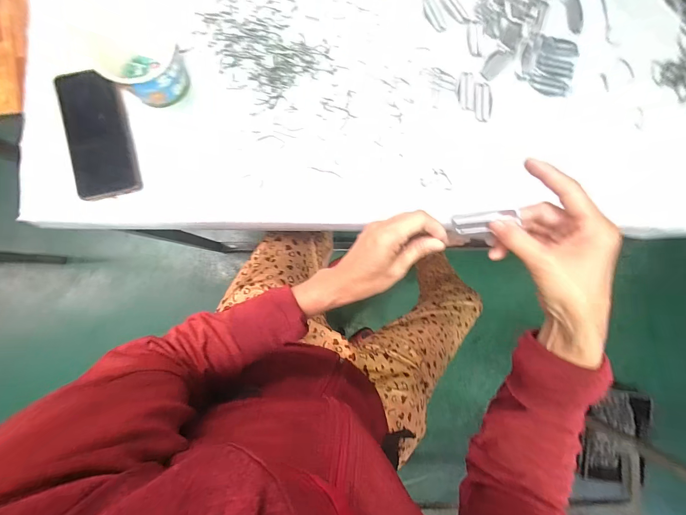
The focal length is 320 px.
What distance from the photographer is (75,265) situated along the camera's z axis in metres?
1.160

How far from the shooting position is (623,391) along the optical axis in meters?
1.245

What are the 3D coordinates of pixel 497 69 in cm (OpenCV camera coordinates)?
(22.9, -27.8, 46.5)

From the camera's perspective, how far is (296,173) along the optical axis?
0.438 meters

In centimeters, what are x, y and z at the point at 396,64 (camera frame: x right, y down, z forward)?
(7.6, -27.7, 45.2)

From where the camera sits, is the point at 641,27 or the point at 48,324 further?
the point at 48,324

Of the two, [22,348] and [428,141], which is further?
[22,348]

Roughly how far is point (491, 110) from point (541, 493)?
46.8 centimetres

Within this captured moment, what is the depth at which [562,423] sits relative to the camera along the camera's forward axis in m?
0.278

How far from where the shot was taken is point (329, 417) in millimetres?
283

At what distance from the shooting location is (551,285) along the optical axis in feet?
0.829

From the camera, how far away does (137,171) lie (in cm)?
42.2

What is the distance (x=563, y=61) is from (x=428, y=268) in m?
0.500

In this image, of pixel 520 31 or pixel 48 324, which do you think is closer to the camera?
pixel 520 31

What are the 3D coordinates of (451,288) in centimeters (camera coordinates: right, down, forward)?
(24.0, 7.0, 69.8)

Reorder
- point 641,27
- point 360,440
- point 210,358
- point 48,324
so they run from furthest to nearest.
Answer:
point 48,324 → point 641,27 → point 210,358 → point 360,440

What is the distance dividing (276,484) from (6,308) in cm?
163.5

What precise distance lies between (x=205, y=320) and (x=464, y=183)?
378 millimetres

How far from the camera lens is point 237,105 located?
0.436 m

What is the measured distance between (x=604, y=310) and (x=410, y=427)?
0.348 meters

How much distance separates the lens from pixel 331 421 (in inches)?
11.06

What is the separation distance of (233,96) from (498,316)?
1.041 metres

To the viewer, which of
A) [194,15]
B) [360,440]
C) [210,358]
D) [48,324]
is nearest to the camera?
[360,440]
